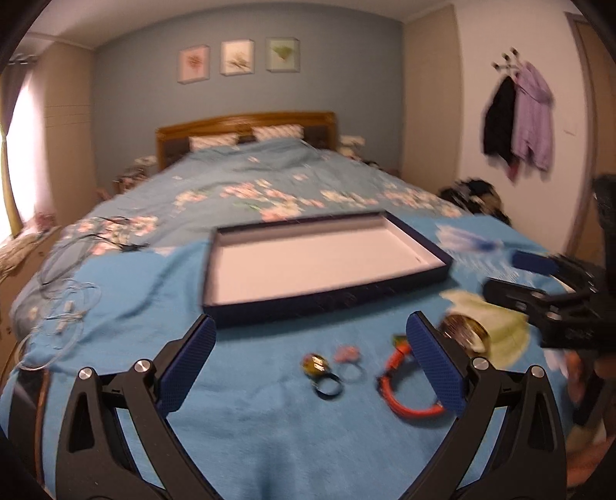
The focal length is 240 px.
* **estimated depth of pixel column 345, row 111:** 2157 millimeters.
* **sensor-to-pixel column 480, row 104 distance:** 1253 millimeters.
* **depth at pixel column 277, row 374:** 170 millimeters.
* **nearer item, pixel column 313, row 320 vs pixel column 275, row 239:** Pixel column 313, row 320.
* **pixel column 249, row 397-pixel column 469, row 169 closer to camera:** Pixel column 249, row 397.
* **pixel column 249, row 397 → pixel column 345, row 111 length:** 2559 millimeters.
